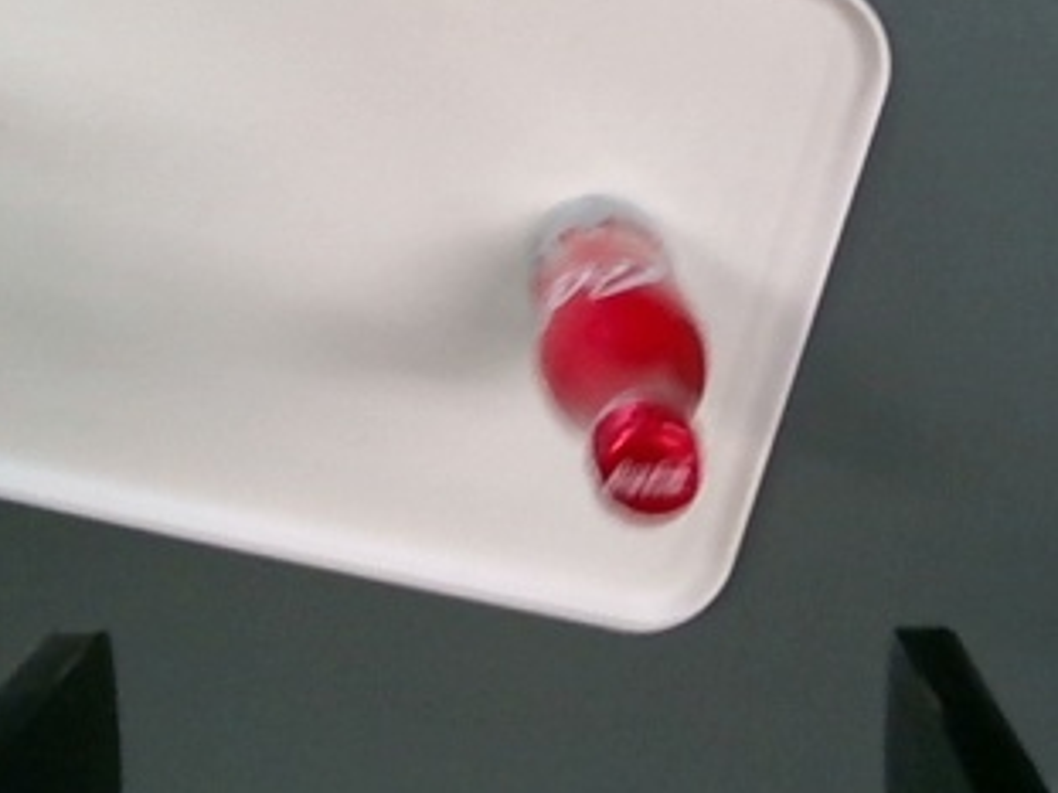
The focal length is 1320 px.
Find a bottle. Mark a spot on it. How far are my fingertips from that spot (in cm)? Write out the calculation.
Where the fingertips would meet: pixel (487, 653), depth ~ 15.5 cm
Bottle: pixel (617, 328), depth ~ 39.5 cm
Forward = object depth - fingertip depth = 39.5 - 15.5 = 24.0 cm
Right of the fingertips ~ 2.4 cm
Down from the fingertips ~ -1.6 cm
Straight-line distance = sqrt(forward**2 + right**2 + down**2) = sqrt(24.0**2 + 2.4**2 + (-1.6)**2) = 24.2 cm
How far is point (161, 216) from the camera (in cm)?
47.3
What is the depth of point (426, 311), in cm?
49.1
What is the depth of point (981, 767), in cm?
10.7
